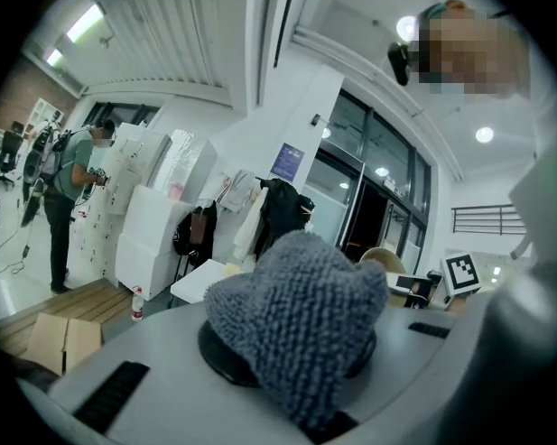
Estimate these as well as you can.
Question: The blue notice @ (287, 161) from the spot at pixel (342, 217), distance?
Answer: around 125 centimetres

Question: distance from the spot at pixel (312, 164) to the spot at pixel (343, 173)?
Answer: around 59 centimetres

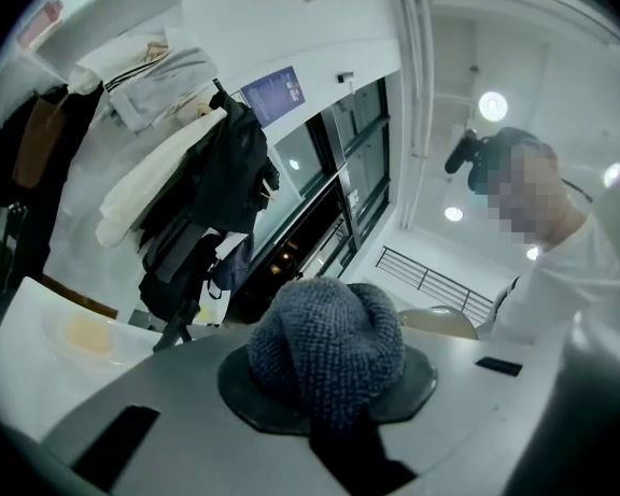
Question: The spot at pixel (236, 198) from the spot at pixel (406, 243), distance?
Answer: around 539 centimetres

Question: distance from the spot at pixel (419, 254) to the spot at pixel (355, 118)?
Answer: around 432 centimetres

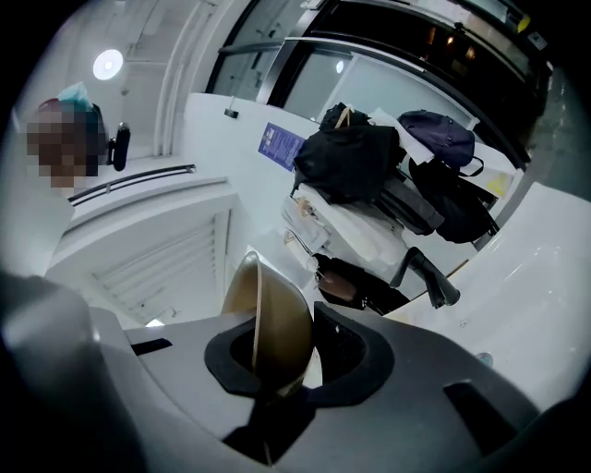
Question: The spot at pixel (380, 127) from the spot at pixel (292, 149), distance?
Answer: around 77 centimetres

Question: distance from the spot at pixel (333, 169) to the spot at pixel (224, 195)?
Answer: around 137 centimetres

